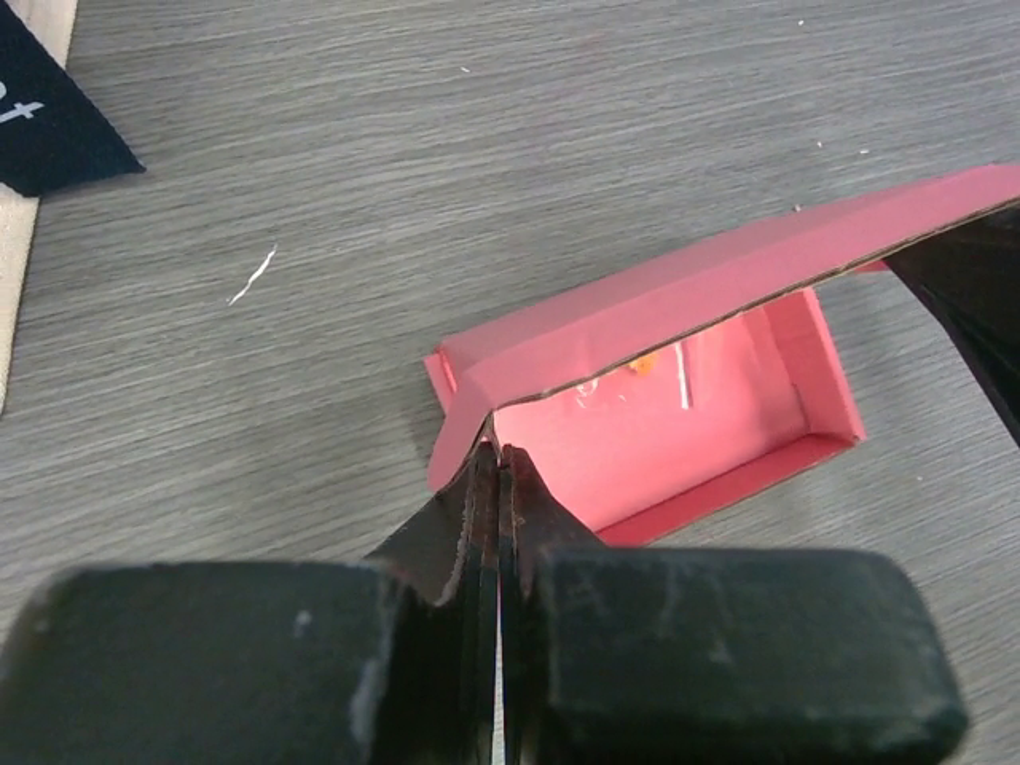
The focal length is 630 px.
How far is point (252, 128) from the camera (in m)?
0.22
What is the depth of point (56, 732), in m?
0.03
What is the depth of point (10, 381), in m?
0.20
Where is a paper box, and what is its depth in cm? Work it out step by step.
Pixel: (671, 386)
Endpoints: (693, 244), (782, 480)
Apparent span = sqrt((782 - 693)**2 + (480 - 244)**2) = 252 px
True span ~ 9.3 cm
Depth = focal length * true span / apparent span = 630 * 9.3 / 252 = 23.2 cm
